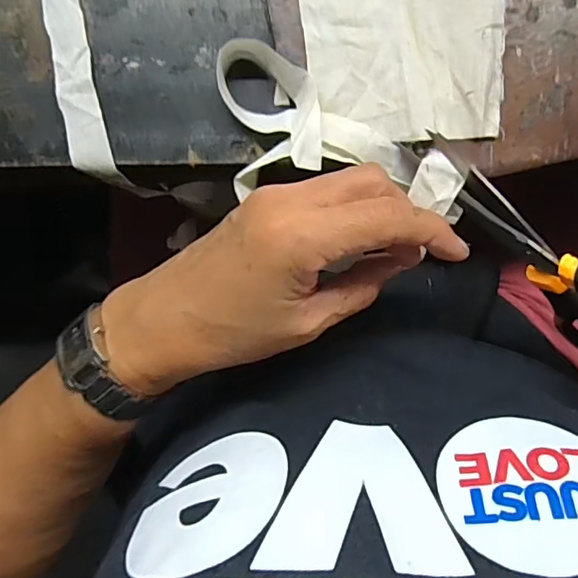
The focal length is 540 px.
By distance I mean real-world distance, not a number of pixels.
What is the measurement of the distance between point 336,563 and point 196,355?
0.094 metres

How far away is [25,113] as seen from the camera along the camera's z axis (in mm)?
327

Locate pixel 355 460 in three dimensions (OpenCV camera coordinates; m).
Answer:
(0.028, 0.066, 0.216)

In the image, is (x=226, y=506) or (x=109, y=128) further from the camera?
(x=109, y=128)

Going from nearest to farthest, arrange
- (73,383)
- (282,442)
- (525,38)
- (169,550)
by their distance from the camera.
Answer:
(169,550), (282,442), (73,383), (525,38)

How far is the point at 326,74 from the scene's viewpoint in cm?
29.7

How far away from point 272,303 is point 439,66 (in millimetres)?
182

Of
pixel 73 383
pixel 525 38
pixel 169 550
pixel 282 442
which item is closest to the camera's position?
pixel 169 550

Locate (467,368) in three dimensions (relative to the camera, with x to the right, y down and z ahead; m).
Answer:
(0.092, 0.039, 0.266)

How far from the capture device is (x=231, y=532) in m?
0.196

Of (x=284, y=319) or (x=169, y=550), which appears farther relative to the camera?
(x=284, y=319)

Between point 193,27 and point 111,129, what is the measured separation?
7.7 centimetres

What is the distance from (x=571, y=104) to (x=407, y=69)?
4.12 inches

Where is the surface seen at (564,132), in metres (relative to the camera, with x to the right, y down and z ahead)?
(0.170, -0.096, 0.299)

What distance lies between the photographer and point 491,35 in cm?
28.5

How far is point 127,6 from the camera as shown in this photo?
32.0 cm

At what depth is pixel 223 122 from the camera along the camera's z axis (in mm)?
322

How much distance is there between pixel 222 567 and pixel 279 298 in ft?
0.306

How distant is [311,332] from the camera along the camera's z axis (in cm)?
23.6

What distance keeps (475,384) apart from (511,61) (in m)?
0.191

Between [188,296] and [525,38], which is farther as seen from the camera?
[525,38]

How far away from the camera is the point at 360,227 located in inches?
8.19

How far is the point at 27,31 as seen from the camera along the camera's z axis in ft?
1.063
